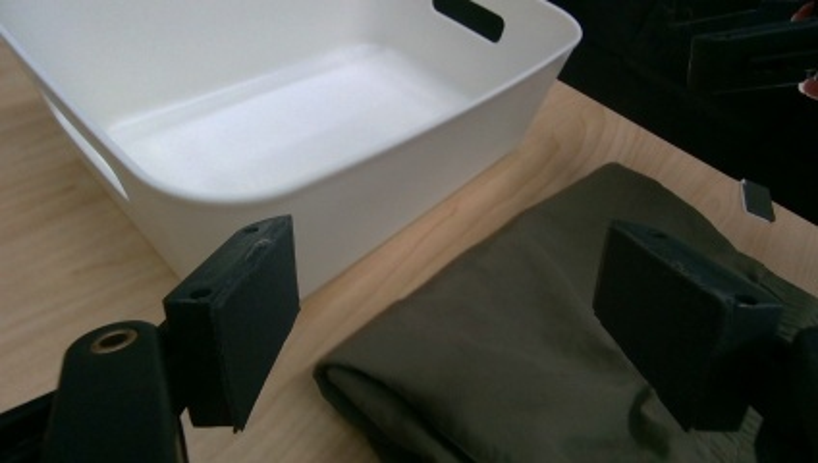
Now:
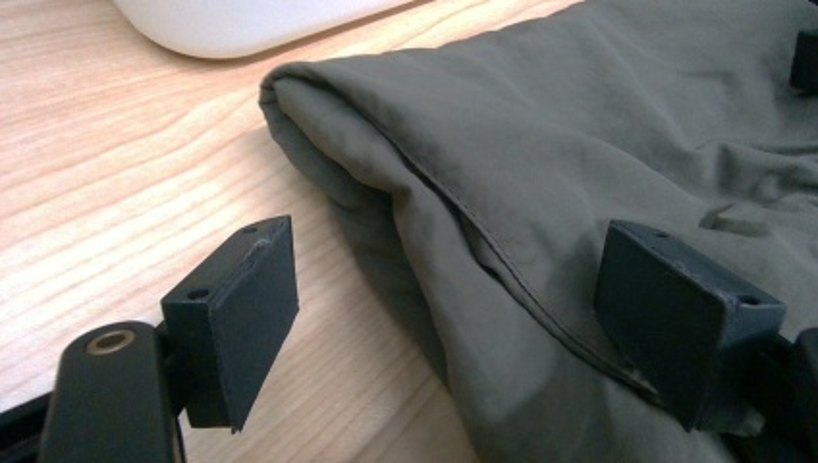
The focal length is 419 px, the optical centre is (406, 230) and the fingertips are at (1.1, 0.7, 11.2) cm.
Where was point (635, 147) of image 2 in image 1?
[577, 345]
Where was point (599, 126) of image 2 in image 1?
[550, 329]
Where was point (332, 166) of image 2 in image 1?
[371, 423]
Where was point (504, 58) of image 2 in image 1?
[473, 282]
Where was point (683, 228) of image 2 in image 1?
[616, 422]
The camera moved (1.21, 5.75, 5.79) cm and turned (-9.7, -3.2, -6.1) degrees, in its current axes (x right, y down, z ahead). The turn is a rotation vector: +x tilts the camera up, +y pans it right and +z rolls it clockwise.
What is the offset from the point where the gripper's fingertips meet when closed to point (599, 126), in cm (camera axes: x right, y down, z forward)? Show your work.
Match in image 1: (550, 329)
Lens distortion: small
With the camera's turn undone = (550, 329) rotated by (9.7, 3.2, 6.1) degrees = (565, 273)
Disparity in y = 273 - 126 = 147 px
Pixels from centre = 273 - 230 = 43 px
Depth = (focal length × move down - pixels from centre × move ahead) / disparity = (419 × 5.75 - 43 × 5.79) / 147 = (2409.25 - 248.97) / 147 = 2160.28 / 147 = 14.7 cm
Right of the camera = (x - centre x) × depth / focal length = (599 - 406) × 14.7 / 419 = 6.8 cm
Down from the camera = (y - centre y) × depth / focal length = (126 - 230) × 14.7 / 419 = -3.6 cm
Offset = (right, down, depth) - fingertips = (6.8, -3.6, 14.7) - (1.1, 0.7, 11.2) = (5.7, -4.3, 3.5) cm
Between the fingers? no
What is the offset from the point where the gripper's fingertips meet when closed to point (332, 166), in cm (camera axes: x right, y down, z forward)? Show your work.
Match in image 1: (371, 423)
Lens distortion: small
With the camera's turn undone = (371, 423) rotated by (9.7, 3.2, 6.1) degrees = (380, 339)
Disparity in y = 339 - 166 = 173 px
Pixels from centre = 339 - 230 = 109 px
Depth = (focal length × move down - pixels from centre × move ahead) / disparity = (419 × 5.75 - 109 × 5.79) / 173 = (2409.25 - 631.11) / 173 = 1778.14 / 173 = 10.3 cm
Right of the camera = (x - centre x) × depth / focal length = (332 - 406) × 10.3 / 419 = -1.8 cm
Down from the camera = (y - centre y) × depth / focal length = (166 - 230) × 10.3 / 419 = -1.6 cm
Offset = (right, down, depth) - fingertips = (-1.8, -1.6, 10.3) - (1.1, 0.7, 11.2) = (-2.9, -2.3, -0.9) cm
Between the fingers? no
